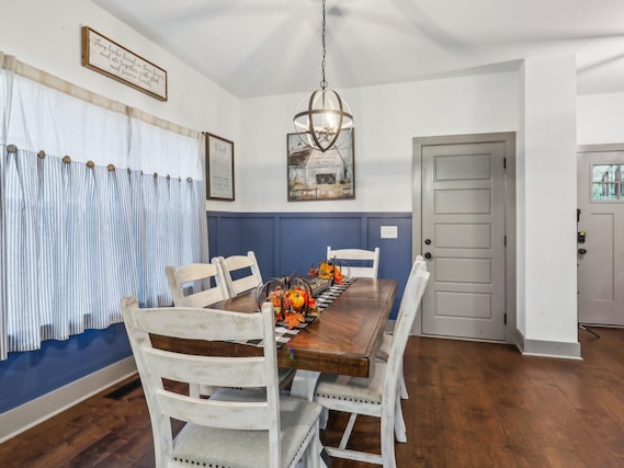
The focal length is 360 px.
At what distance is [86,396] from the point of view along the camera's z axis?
243 cm

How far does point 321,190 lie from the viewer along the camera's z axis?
13.0 feet

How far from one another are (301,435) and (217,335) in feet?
1.80

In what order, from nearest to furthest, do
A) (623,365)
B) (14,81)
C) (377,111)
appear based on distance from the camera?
(14,81) < (623,365) < (377,111)

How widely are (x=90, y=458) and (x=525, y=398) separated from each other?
2630 millimetres

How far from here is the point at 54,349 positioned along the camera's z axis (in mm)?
2230

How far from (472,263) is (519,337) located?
0.79m

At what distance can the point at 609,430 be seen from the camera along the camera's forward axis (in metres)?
2.00

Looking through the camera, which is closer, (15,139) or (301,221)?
(15,139)

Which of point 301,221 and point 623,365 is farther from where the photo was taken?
point 301,221

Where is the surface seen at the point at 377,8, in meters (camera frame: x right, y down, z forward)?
(0.45, -1.53, 2.39)

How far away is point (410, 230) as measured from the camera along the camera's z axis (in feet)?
12.2

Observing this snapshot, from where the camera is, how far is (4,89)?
6.29 feet

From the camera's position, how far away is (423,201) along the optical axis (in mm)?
3675

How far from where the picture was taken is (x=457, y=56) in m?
3.10

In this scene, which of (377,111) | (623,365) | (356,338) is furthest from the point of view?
(377,111)

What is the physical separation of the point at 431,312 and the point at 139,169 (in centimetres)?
303

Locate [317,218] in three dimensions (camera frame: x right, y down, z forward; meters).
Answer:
(0.06, -0.17, 3.98)

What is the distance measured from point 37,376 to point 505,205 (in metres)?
3.92

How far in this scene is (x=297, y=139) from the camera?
4.01m

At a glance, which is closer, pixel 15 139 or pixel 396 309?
pixel 15 139

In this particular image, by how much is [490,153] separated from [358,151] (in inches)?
52.0

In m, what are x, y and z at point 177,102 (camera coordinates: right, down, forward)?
(-1.21, -1.18, 3.22)
